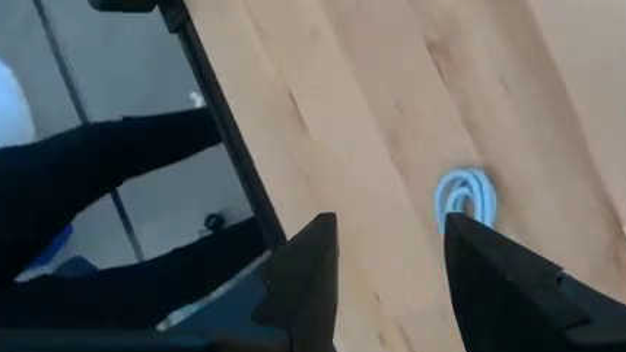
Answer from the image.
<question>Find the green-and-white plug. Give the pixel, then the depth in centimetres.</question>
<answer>This photo doesn't show any green-and-white plug.</answer>
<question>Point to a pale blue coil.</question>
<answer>(470, 199)</answer>
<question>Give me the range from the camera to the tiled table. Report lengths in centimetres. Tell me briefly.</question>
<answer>The camera can't see the tiled table from here.</answer>
